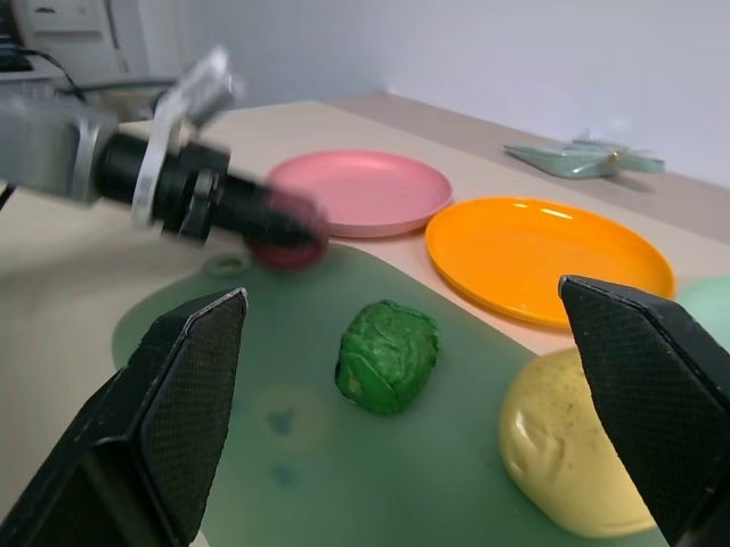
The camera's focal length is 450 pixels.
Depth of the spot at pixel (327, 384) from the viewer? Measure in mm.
Looks like 261 mm.
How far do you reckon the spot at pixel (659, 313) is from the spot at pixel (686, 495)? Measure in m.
Just about 0.027 m.
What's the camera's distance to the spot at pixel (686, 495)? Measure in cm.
Around 6.4 cm.
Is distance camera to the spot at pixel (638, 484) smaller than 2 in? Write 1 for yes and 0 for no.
0
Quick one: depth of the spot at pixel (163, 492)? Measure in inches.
The depth is 2.4 in.
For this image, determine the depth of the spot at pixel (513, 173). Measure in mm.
About 588 mm from the camera.
